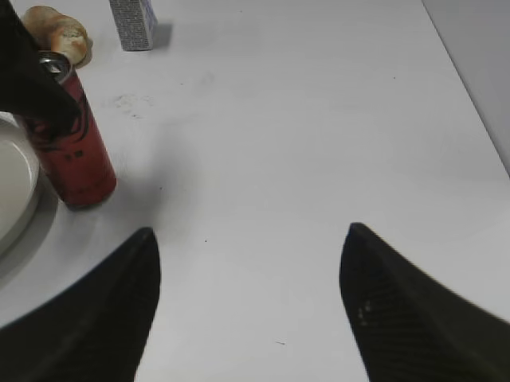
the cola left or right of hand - Left.
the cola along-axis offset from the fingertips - 21.8 cm.
